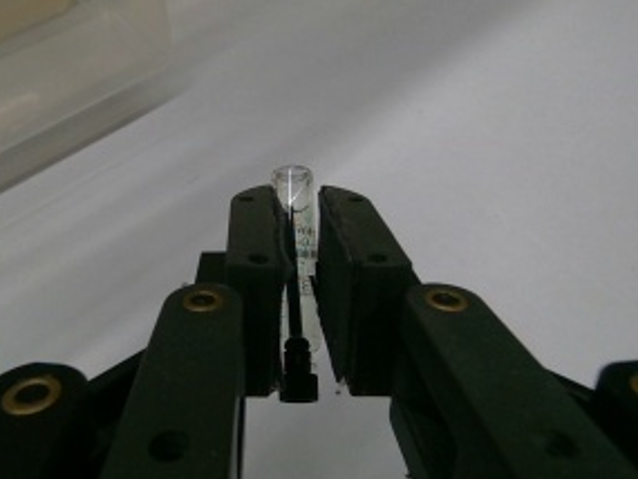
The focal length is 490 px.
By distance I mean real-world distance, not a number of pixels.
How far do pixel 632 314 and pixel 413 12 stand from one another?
0.505 feet

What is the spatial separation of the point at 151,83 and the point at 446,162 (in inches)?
4.63

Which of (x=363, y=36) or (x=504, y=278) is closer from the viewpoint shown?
(x=504, y=278)

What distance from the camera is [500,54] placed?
0.22 m

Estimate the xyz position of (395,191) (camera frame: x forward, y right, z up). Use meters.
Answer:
(0.171, 0.026, 0.017)

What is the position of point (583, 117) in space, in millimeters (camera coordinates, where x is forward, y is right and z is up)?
(200, 102, 48)

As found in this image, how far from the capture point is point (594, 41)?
228mm

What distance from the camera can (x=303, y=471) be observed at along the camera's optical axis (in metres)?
0.12

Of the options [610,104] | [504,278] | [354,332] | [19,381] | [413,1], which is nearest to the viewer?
[19,381]

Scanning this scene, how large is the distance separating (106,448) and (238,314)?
0.03 m

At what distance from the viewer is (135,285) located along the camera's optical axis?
0.462 feet

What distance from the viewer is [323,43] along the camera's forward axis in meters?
0.21

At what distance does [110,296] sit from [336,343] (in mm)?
83

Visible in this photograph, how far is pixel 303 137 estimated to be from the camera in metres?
0.18

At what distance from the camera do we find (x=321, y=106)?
0.19 meters

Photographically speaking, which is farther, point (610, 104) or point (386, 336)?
point (610, 104)

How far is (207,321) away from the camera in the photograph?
68 mm

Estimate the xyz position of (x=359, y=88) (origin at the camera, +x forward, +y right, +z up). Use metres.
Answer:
(0.196, 0.016, 0.061)

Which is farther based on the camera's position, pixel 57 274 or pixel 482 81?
pixel 482 81

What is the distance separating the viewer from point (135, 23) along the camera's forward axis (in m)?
0.20

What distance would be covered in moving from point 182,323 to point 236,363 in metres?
0.01

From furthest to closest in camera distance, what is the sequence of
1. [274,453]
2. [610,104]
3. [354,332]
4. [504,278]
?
[610,104]
[504,278]
[274,453]
[354,332]

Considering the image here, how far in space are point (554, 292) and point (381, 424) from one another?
0.07m
